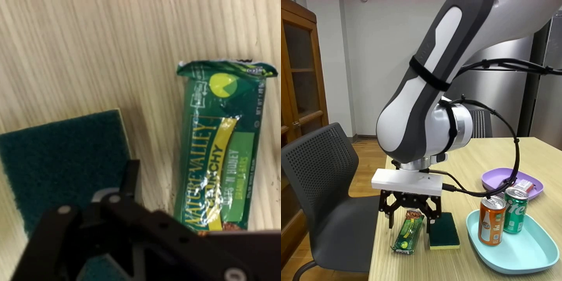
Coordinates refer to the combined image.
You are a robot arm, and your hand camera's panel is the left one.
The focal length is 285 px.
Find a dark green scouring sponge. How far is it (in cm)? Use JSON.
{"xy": [64, 156], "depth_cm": 16.0}
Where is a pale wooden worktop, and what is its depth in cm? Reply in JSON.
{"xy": [68, 78], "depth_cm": 16.7}
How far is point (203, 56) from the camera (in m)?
0.17
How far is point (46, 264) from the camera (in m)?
0.08
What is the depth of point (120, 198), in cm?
11.2
